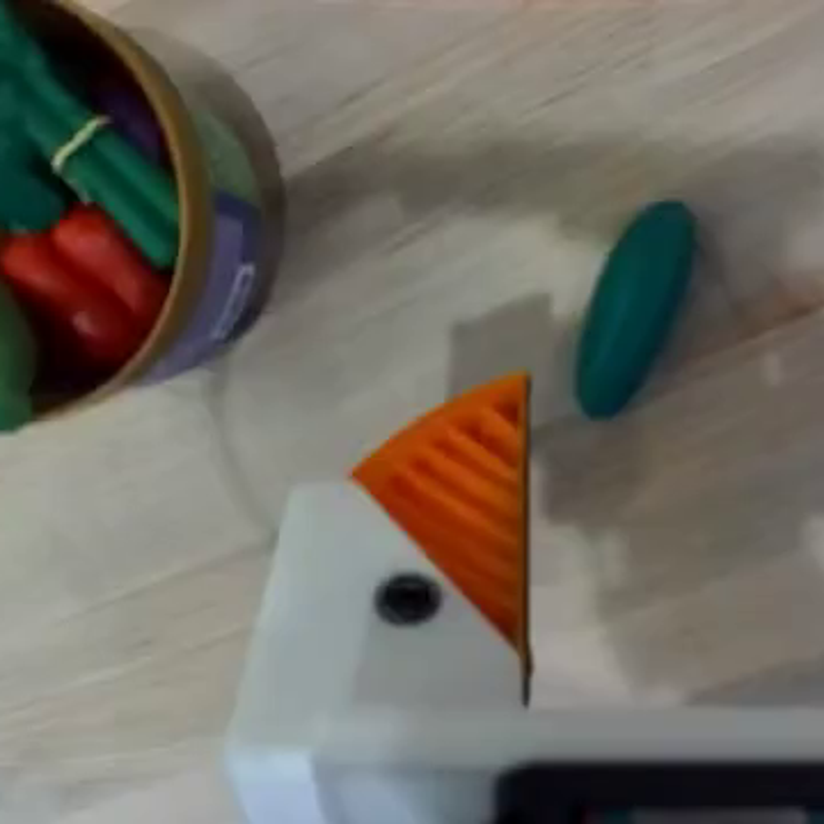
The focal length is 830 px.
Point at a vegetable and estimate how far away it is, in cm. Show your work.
Pixel: (637, 307)
Edge pixels: (591, 415), (676, 202)
Size in the image = sqrt((676 - 591)^2 + (415 - 202)^2) = 229 px
Physical size ≈ 8.8 cm
Distance from the camera = focal length * physical size / size in the image = 830 * 8.8 / 229 = 31.9 cm
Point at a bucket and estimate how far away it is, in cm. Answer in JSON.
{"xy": [220, 252], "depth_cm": 30.2}
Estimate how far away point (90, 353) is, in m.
0.319
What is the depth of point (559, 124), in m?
0.355
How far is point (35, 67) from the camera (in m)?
0.285
